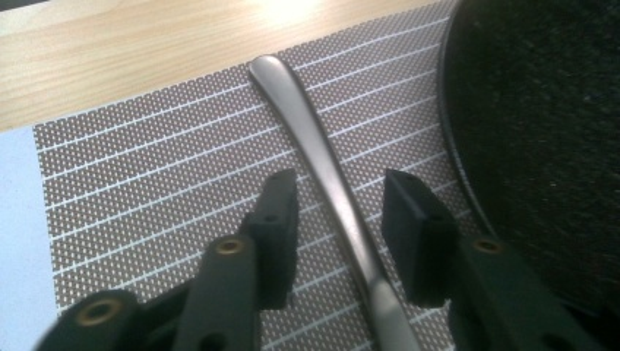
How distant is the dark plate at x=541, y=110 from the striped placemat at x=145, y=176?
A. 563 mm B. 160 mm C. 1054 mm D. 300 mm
B

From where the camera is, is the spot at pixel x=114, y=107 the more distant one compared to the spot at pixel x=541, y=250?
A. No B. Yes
B

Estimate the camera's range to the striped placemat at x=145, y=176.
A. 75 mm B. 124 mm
B

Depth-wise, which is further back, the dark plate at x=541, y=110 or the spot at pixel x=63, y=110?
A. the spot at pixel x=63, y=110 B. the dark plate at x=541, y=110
A

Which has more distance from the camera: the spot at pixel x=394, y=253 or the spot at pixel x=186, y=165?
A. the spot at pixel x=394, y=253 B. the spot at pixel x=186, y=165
B

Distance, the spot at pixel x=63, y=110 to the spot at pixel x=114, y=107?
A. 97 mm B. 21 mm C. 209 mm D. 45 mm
D

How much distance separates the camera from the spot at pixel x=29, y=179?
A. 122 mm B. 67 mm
A

